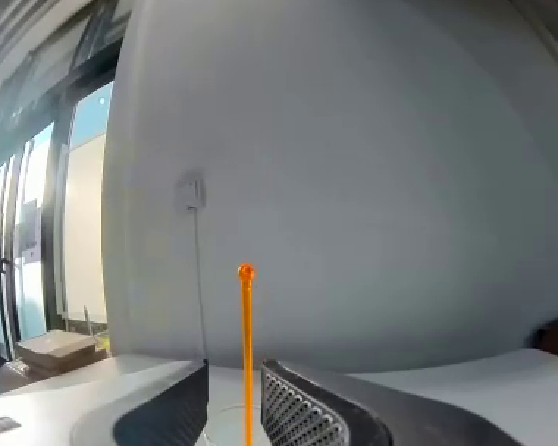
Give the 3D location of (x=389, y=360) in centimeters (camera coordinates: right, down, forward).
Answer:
(31.0, 35.2, 50.9)

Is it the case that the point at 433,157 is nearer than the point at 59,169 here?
Yes

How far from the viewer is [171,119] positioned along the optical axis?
0.71 meters

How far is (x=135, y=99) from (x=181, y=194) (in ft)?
1.69

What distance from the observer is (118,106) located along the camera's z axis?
744 mm

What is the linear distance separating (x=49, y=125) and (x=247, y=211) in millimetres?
2086

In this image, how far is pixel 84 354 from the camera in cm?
45.1

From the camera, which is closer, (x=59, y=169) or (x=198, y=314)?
(x=198, y=314)

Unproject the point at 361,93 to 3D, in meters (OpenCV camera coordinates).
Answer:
(0.262, -0.401, 0.649)

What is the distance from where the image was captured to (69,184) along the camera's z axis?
1.12 metres

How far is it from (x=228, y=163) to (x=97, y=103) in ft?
4.74

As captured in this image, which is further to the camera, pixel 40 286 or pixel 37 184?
pixel 37 184

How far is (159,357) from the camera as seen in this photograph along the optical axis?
0.57m

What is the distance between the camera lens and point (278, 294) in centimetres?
57.7

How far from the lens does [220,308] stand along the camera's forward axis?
586mm

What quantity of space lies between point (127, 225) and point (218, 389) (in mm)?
609

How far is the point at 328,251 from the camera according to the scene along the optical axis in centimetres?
58.3

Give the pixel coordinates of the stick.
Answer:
[247,354]
